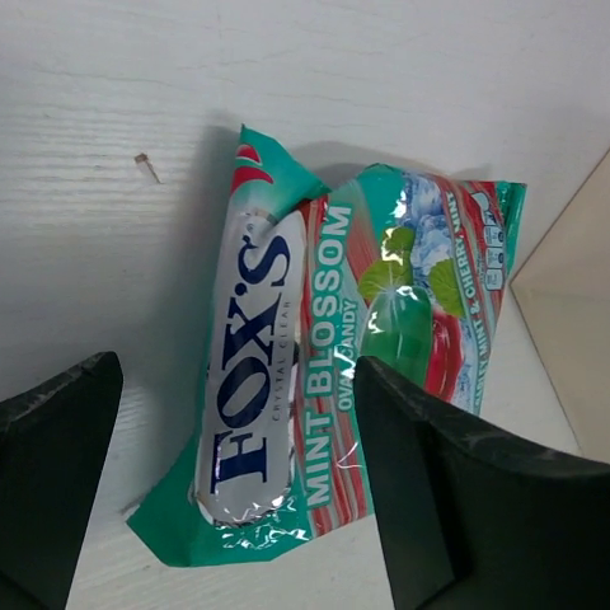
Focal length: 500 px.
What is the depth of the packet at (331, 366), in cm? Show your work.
Actual size ~ 13.1 cm
Edge pixels: (277, 556), (390, 167)
Apparent size = sqrt((390 - 277)**2 + (556 - 167)**2) = 405 px
Distance = focal length * actual size / apparent size = 500 * 13.1 / 405 = 16.2 cm
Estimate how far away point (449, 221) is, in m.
0.178
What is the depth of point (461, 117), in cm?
20.2
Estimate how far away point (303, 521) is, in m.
0.160
